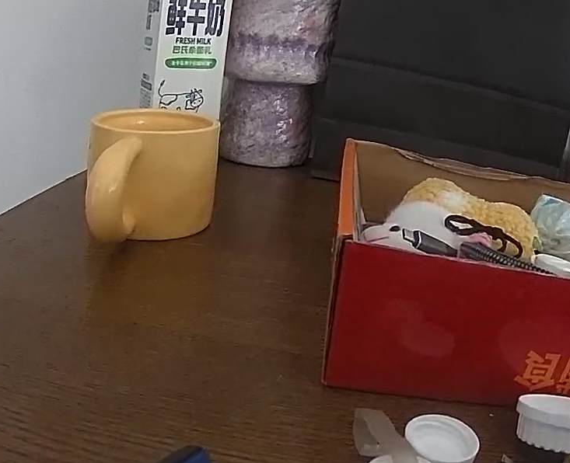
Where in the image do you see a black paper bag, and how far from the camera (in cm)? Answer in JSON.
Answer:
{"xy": [464, 38], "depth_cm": 54.5}

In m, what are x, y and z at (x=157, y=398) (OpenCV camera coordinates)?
(-0.056, 0.068, 0.235)

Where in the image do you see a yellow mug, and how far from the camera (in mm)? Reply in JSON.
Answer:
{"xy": [149, 174], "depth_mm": 376}

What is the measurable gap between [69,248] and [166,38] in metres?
0.252

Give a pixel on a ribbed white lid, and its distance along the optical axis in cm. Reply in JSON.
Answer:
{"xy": [561, 420], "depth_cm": 20.2}

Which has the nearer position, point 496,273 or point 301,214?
point 496,273

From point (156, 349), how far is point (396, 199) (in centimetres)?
24.4

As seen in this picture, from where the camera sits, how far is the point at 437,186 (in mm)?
385

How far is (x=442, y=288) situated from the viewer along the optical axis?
0.227 meters

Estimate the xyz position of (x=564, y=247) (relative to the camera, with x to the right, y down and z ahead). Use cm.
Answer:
(19.9, 0.8, 38.3)

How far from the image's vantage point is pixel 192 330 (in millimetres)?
292

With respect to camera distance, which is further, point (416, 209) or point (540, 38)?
point (540, 38)

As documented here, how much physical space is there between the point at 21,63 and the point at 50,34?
0.214ft

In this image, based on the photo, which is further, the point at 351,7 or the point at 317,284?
the point at 351,7

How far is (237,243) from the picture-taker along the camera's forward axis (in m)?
0.409

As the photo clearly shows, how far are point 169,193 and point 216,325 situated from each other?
124mm

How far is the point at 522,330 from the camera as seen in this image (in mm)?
230

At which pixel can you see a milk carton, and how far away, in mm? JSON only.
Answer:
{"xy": [188, 30], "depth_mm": 539}

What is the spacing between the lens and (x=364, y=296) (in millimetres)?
233

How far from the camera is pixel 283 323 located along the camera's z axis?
307 millimetres

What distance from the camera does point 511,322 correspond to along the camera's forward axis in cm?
22.9
